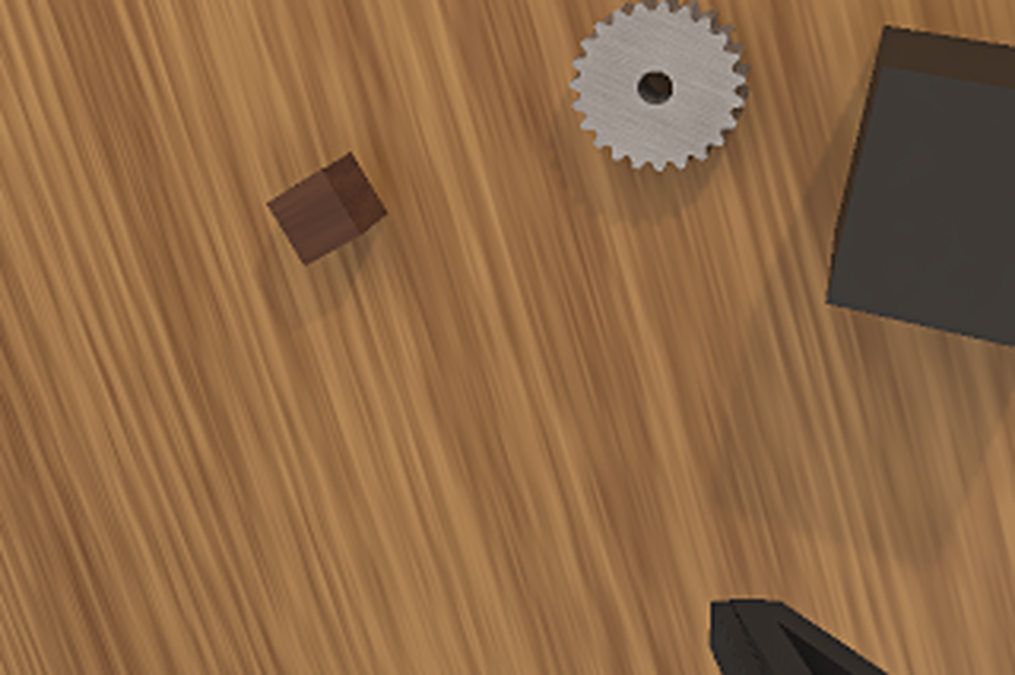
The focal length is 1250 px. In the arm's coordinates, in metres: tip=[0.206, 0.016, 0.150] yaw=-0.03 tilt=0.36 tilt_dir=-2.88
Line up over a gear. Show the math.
Gear: pixel (677, 55)
Going straight down, the gripper lands at: (679, 96)
Error right in the picture ≈ -0.001 m
Error up in the picture ≈ 0.011 m
Picture right, in the arm's axes = (cos(yaw), sin(yaw)) = (cos(-0.03), sin(-0.03)) = (1.000, -0.030)
Picture up, in the arm's axes = (-sin(yaw), cos(yaw)) = (0.030, 1.000)
Move = error right × picture right + error up × picture up = -0.001 × (1.000, -0.030) + 0.011 × (0.030, 1.000) = (-0.001, 0.011) m
Target = tip + move = (0.206, 0.016) + (-0.001, 0.011) = (0.205, 0.027) m
Distance to move = √((-0.001)² + 0.011²) = 0.011 m
Lined up before the move (within 0.02 m)? 0.011 < 0.02, so yes
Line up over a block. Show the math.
Block: pixel (997, 191)
Going straight down, the gripper lands at: (679, 96)
Error right in the picture ≈ 0.072 m
Error up in the picture ≈ -0.007 m
Picture right, in the arm's axes = (cos(yaw), sin(yaw)) = (cos(-0.03), sin(-0.03)) = (1.000, -0.030)
Picture up, in the arm's axes = (-sin(yaw), cos(yaw)) = (0.030, 1.000)
Move = error right × picture right + error up × picture up = 0.072 × (1.000, -0.030) + (-0.007) × (0.030, 1.000) = (0.072, -0.009) m
Target = tip + move = (0.206, 0.016) + (0.072, -0.009) = (0.278, 0.007) m
Distance to move = √(0.072² + (-0.009)²) = 0.073 m
Lined up before the move (within 0.02 m)? 0.073 ≥ 0.02, so no
